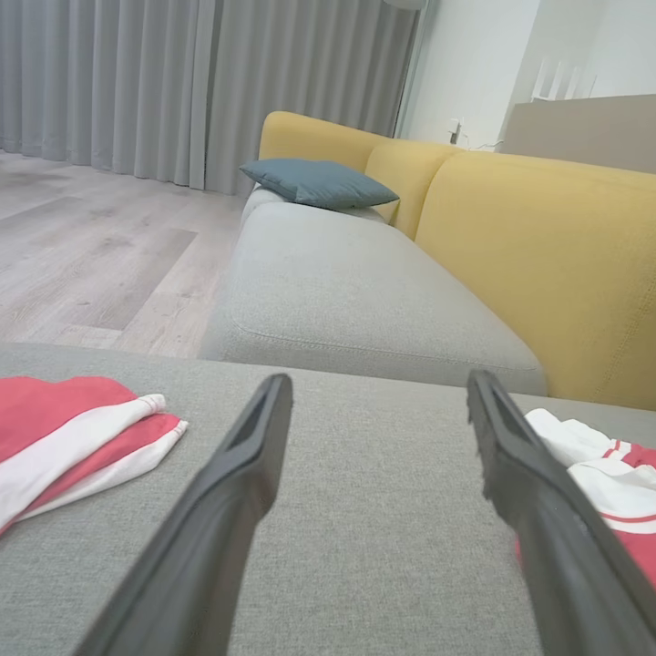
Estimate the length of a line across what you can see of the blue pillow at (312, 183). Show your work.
True span ≈ 55.5 cm
Endpoints: (251, 179), (389, 190)
Apparent span = √((389 - 251)² + (190 - 179)²) = 138 px
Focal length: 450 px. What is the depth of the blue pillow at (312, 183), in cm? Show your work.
Depth = focal length × true span / apparent span = 450 × 55.5 / 138 = 181.0 cm
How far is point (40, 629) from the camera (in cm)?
19.0
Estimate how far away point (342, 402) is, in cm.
42.2
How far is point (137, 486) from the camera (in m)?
0.271
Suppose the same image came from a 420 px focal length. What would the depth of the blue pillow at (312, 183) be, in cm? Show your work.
Depth = focal length × true span / apparent span = 420 × 55.5 / 138 = 168.9 cm
